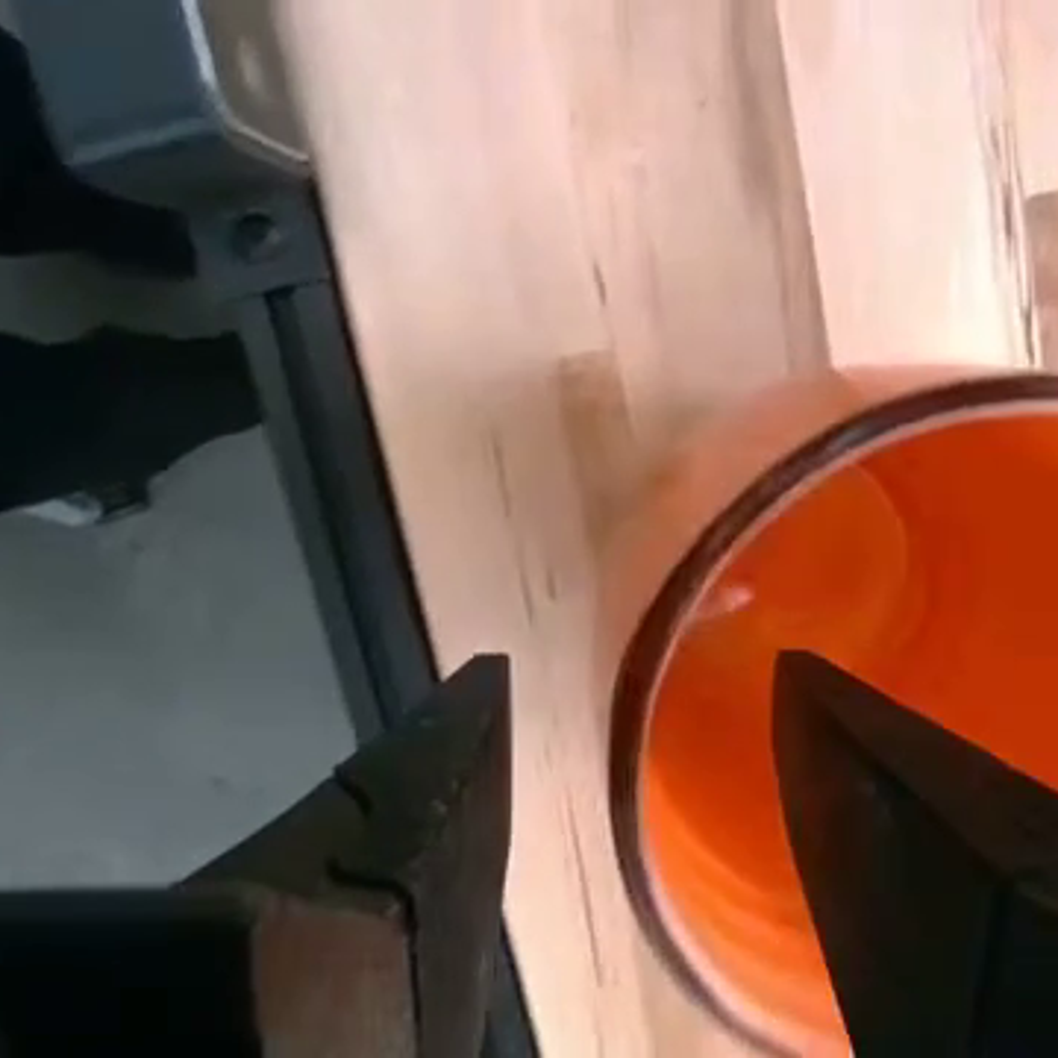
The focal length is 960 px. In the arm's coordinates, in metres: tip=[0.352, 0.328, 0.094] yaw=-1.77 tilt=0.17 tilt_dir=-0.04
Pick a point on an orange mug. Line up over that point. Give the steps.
Orange mug: pixel (1018, 539)
Spot straight below the gripper: (653, 695)
Offset right in the image ≈ 0.066 m
Offset up in the image ≈ 0.007 m
Image right, in the arm's axes = (cos(yaw), sin(yaw)) = (cos(-1.77), sin(-1.77)) = (-0.198, -0.980)
Image up, in the arm's axes = (-sin(yaw), cos(yaw)) = (0.980, -0.198)
Move = offset right × image right + offset up × image up = 0.066 × (-0.198, -0.980) + 0.007 × (0.980, -0.198) = (-0.006, -0.066) m
New position = tip + move = (0.352, 0.328) + (-0.006, -0.066) = (0.346, 0.262) m
Distance to move = √((-0.006)² + (-0.066)²) = 0.066 m
Lined up already (within 0.02 m)? 0.066 ≥ 0.02, so no
